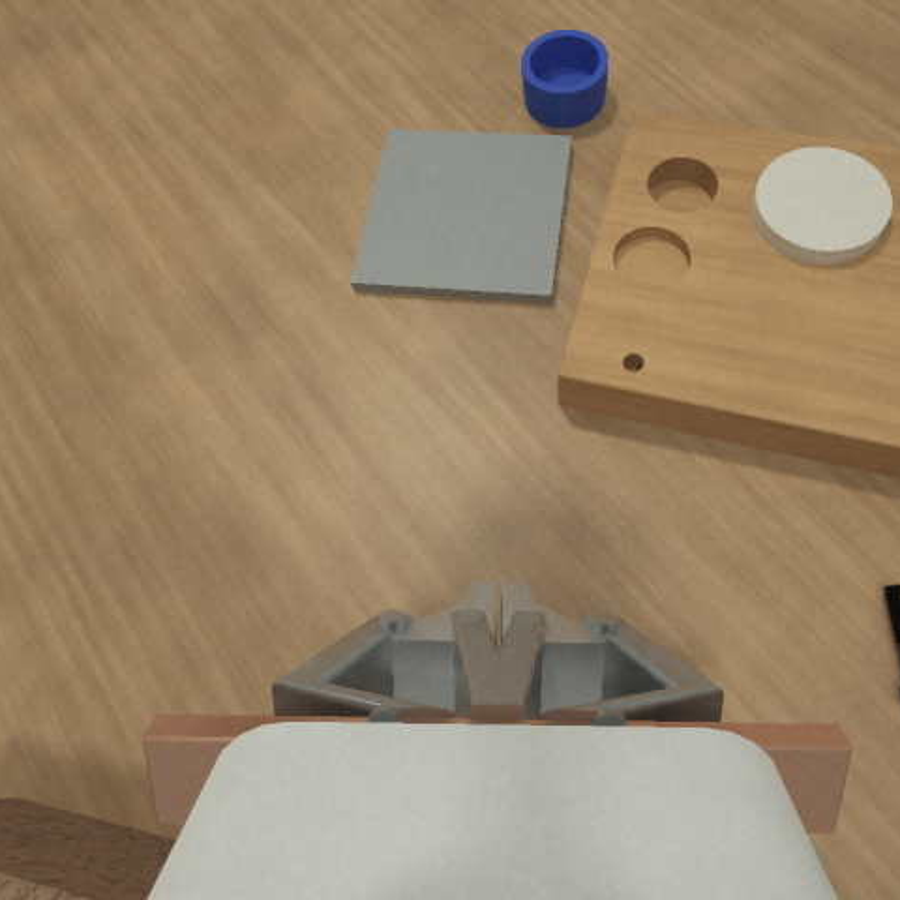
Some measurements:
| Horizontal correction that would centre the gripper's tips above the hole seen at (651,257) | 13.6 centimetres |
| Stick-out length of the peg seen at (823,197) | 0.7 centimetres |
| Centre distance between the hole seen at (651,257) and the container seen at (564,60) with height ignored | 10.2 centimetres |
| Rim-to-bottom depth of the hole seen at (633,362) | 1.0 centimetres |
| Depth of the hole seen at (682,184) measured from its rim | 1.2 centimetres |
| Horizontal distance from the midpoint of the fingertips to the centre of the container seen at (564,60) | 22.7 centimetres |
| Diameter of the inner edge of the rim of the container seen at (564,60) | 2.8 centimetres |
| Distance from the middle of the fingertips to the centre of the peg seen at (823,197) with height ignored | 17.6 centimetres |
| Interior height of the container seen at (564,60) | 1.5 centimetres |
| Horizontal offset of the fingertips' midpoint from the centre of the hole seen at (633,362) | 9.5 centimetres |
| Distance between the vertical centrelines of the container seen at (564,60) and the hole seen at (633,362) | 14.0 centimetres |
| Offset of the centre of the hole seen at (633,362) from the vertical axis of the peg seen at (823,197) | 8.6 centimetres |
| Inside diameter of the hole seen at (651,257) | 2.6 centimetres |
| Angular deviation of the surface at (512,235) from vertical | 90° |
